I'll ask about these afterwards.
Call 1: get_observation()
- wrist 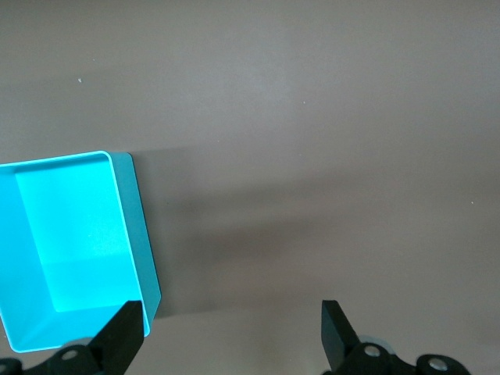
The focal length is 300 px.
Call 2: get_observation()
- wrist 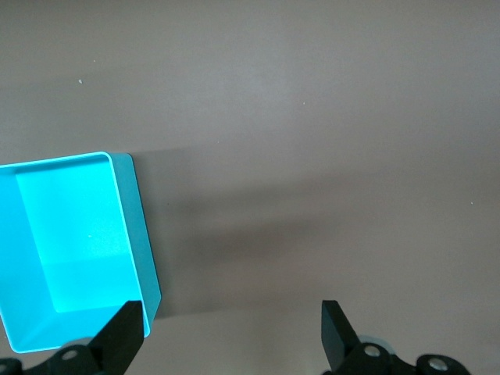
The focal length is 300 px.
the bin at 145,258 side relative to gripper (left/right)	Left
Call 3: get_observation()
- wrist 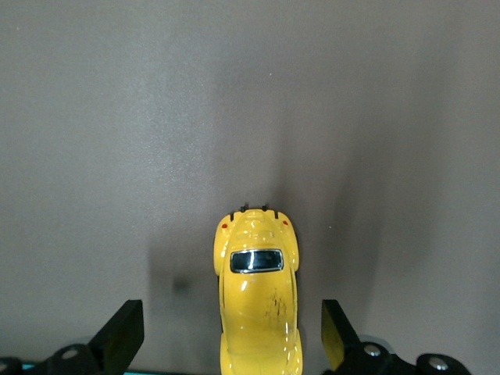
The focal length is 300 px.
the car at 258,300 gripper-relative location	13 mm right, 13 mm up, 21 mm back
